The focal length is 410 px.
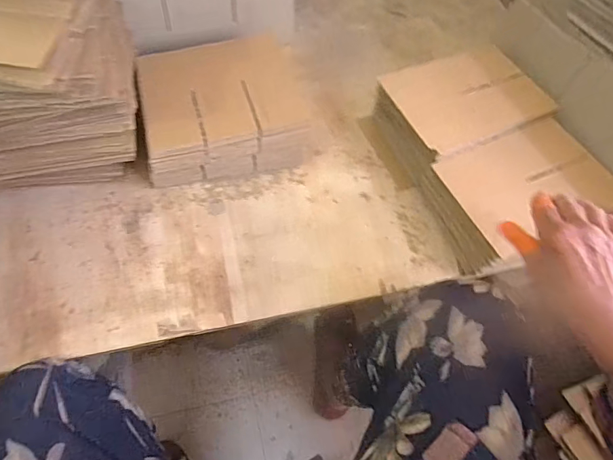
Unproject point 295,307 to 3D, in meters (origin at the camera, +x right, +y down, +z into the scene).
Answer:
(-0.015, 0.098, 0.525)

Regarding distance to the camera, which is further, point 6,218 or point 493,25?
point 493,25

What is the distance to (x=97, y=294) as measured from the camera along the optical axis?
20.20 inches

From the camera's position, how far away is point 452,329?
1.400 feet

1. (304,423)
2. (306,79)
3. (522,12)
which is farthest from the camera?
(304,423)

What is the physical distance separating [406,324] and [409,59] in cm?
47.6

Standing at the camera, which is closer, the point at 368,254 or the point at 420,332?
the point at 420,332

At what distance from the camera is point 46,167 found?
51.8 centimetres

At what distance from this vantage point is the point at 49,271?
20.59 inches

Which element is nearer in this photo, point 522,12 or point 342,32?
point 522,12

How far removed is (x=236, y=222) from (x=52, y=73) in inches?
11.48

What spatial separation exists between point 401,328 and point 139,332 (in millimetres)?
322

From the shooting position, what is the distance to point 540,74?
0.624 meters

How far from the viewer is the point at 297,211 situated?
59.8 centimetres

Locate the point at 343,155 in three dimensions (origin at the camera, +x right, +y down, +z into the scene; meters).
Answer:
(0.055, -0.117, 0.654)

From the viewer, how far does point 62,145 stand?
50.2cm

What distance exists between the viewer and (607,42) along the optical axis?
579mm

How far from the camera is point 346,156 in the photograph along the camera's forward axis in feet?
2.138

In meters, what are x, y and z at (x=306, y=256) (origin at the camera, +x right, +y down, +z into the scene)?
(-0.001, 0.037, 0.563)

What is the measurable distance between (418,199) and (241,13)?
42.5 cm

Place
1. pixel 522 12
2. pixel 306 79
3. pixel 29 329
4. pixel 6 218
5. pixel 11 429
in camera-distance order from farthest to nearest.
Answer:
pixel 306 79
pixel 522 12
pixel 6 218
pixel 29 329
pixel 11 429

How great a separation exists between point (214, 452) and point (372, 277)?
47.1 cm

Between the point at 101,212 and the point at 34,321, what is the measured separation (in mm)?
170
